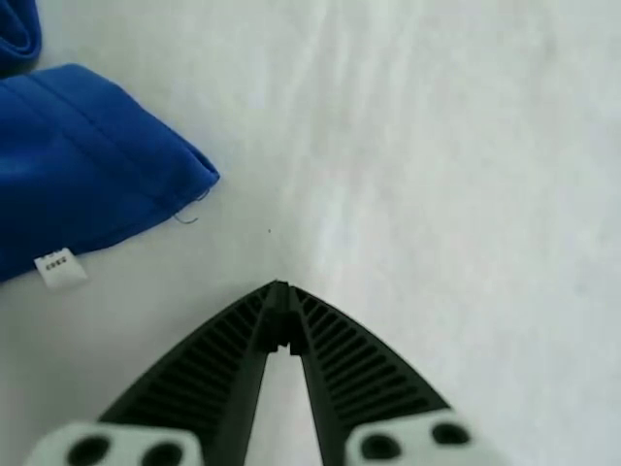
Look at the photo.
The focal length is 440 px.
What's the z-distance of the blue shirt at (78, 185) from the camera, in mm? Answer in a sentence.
From the lens, the blue shirt at (78, 185) is about 111 mm away.
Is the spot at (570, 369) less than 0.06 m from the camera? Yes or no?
No.
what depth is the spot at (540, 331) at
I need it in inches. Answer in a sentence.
The distance between the lens and the spot at (540, 331) is 5.1 in.
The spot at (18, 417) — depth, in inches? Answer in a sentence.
The estimated depth of the spot at (18, 417) from the camera is 6.1 in.
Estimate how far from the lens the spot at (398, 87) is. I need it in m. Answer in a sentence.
The range from the camera to the spot at (398, 87) is 0.128 m.
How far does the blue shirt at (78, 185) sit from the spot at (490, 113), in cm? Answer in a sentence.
The segment joining the spot at (490, 113) and the blue shirt at (78, 185) has a length of 11.3 cm.
